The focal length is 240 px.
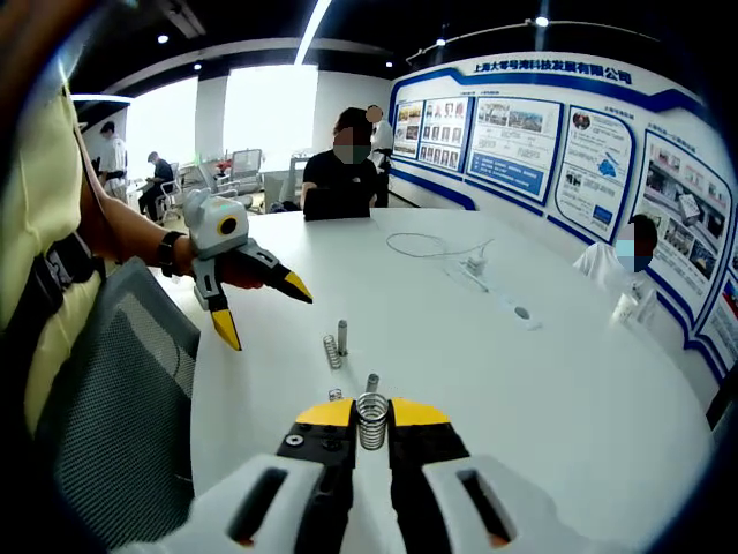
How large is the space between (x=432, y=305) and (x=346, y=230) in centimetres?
38.6

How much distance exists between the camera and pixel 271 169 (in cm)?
204.4

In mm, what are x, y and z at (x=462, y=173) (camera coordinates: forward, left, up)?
(2685, -1131, 1408)

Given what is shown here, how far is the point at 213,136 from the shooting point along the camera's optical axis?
3061 mm

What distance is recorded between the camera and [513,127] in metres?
1.773

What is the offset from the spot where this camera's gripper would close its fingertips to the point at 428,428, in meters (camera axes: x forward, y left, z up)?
(-0.050, -0.016, 0.010)

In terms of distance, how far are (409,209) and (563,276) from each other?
659 mm

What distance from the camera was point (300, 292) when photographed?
296 millimetres

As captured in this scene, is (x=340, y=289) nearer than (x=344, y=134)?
Yes

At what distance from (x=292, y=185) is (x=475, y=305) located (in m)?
1.575

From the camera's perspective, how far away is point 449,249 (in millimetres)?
669

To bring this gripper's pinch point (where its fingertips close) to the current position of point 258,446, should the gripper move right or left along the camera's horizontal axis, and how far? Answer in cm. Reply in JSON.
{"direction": "left", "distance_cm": 12.5}

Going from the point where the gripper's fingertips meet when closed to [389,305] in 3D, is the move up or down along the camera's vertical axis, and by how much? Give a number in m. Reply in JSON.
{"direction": "up", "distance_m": 0.027}

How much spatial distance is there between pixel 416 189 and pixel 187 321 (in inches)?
153.85

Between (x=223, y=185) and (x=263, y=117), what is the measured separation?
208.6cm

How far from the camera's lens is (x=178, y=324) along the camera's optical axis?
10.87 inches

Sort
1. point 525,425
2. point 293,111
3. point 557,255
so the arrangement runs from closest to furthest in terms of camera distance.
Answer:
point 525,425, point 557,255, point 293,111

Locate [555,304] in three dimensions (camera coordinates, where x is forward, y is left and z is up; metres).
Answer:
(0.487, -0.458, -0.046)

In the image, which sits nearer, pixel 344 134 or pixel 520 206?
pixel 344 134

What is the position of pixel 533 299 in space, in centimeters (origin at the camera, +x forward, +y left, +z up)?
(49.5, -38.6, -3.3)

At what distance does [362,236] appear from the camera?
2.236 feet

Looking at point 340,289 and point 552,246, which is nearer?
point 340,289

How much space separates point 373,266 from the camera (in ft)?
1.770

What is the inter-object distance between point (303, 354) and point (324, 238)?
0.401 meters

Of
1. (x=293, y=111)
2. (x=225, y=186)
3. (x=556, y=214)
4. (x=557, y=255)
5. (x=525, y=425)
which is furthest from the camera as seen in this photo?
(x=293, y=111)

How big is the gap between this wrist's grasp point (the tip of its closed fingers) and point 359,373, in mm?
184

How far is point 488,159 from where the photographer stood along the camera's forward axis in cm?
223.5
